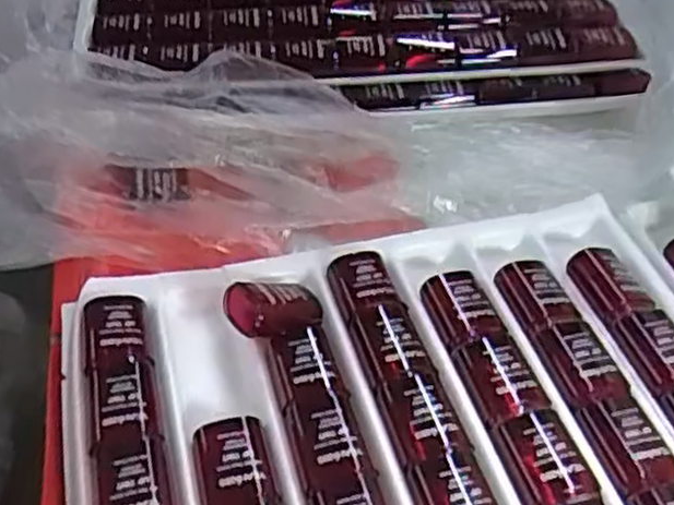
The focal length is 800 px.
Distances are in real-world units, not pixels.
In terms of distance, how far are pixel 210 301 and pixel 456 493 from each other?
0.532 ft

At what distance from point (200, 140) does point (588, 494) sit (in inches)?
11.80

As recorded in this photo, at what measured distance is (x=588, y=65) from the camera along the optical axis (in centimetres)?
55.1

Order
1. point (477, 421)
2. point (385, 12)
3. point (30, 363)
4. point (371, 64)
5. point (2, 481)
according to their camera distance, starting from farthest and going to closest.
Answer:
point (30, 363) > point (2, 481) > point (385, 12) > point (371, 64) > point (477, 421)

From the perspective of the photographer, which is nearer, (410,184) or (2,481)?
(410,184)

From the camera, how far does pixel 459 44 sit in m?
0.549

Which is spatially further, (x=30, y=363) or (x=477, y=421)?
(x=30, y=363)

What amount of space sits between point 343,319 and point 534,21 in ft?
0.981

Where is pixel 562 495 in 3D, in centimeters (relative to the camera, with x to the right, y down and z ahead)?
(9.1, 9.9, 32.8)

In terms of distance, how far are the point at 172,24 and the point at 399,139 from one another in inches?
7.82

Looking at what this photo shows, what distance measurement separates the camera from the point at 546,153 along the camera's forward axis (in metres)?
0.485

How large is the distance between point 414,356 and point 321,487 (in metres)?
0.079

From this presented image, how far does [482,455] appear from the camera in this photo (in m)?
0.341

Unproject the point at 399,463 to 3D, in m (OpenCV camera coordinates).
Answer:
(0.026, 0.089, 0.339)

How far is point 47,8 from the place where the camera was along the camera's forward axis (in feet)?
1.984

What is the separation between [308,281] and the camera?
0.414 m

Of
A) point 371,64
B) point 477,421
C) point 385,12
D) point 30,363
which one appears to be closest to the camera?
point 477,421

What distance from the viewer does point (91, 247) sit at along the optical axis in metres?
0.455

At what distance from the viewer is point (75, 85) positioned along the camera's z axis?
43.8 centimetres

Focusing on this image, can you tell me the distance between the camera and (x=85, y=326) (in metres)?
0.380

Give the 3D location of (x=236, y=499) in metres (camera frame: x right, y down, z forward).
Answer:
(-0.041, 0.100, 0.323)

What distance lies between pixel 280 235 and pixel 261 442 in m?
0.147

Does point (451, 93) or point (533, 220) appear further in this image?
point (451, 93)
